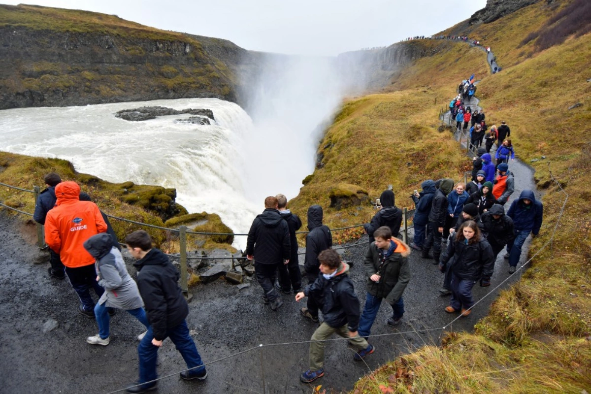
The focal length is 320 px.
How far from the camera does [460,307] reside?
20.9 feet

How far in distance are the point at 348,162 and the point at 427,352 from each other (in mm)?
20306

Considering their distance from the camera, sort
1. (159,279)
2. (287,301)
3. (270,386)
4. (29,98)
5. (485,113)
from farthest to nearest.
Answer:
(29,98), (485,113), (287,301), (270,386), (159,279)

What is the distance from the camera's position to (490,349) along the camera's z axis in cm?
479

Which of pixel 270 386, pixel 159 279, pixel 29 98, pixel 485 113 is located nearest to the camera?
pixel 159 279

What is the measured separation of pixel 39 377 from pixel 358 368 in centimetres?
485

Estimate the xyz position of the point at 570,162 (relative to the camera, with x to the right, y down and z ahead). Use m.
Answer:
(12.02, -1.52, 13.94)

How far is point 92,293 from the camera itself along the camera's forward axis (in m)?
6.66

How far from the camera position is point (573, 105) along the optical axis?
20.1 meters

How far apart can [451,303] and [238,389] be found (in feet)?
14.4

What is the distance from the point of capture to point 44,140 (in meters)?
26.7

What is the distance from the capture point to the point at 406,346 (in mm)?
5531

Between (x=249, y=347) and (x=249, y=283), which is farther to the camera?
(x=249, y=283)

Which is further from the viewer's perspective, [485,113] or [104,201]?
[485,113]

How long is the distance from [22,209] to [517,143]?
23068 mm

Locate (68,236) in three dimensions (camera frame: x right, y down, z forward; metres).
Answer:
(-3.71, 0.65, 5.20)

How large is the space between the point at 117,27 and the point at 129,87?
19.4m

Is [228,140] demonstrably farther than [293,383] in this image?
Yes

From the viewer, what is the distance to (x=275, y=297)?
6508mm

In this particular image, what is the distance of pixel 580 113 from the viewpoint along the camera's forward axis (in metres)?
18.5

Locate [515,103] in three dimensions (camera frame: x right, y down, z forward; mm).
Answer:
(17785, -7531, 25734)

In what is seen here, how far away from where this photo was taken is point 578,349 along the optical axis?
3828 mm

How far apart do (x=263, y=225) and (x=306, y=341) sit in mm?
2211
